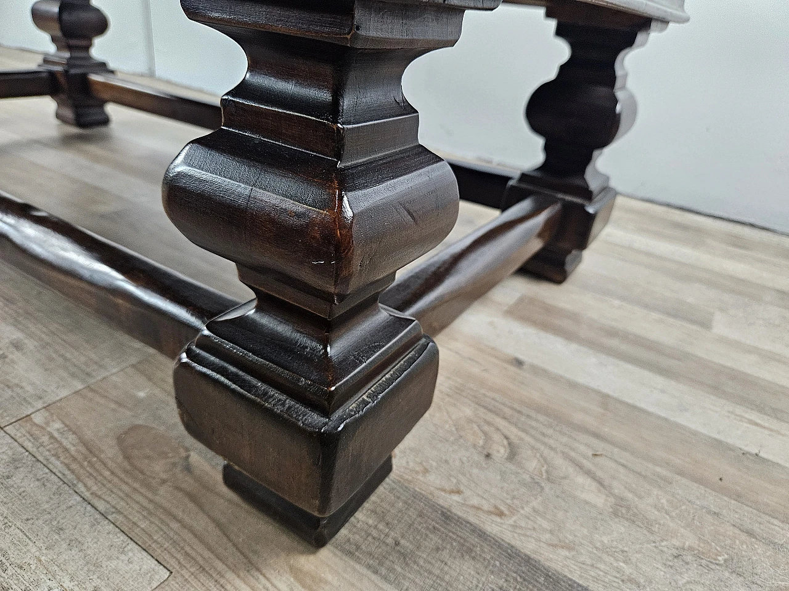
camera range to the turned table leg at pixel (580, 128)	39 inches
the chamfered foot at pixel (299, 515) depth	25 inches
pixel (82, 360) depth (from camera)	31 inches
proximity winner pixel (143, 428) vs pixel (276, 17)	pixel (276, 17)
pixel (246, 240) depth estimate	21 inches
